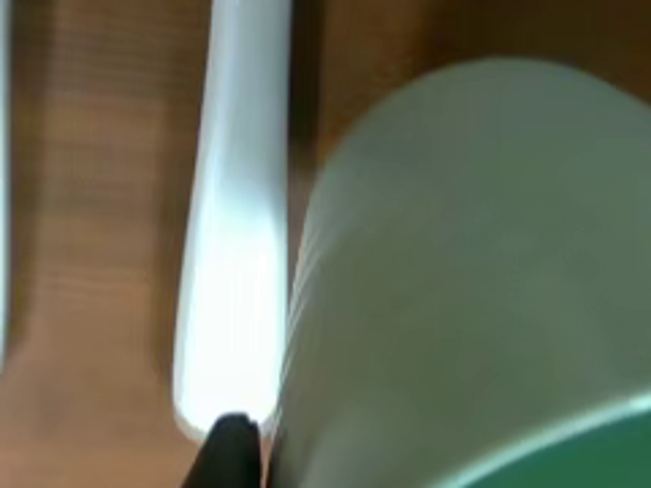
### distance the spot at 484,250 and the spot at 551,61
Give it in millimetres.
It comes to 81 mm.

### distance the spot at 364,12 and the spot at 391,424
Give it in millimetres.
It comes to 91 mm.

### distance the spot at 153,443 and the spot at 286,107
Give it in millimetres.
It comes to 82 mm.

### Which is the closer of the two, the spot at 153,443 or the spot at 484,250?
I'd say the spot at 484,250.

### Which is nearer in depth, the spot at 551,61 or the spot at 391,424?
The spot at 391,424, by the look of it.

